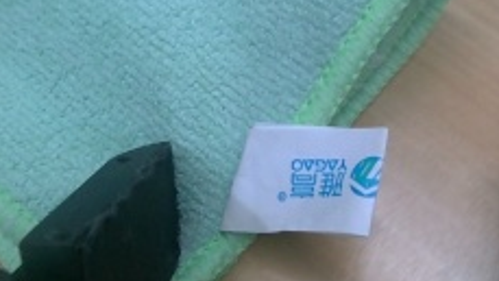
How wide must the gripper open to fit around the small white tag at 308,173?
Answer: 0.7 inches.
How long do you think the small white tag at 308,173 is?
Answer: 1.0 inches.
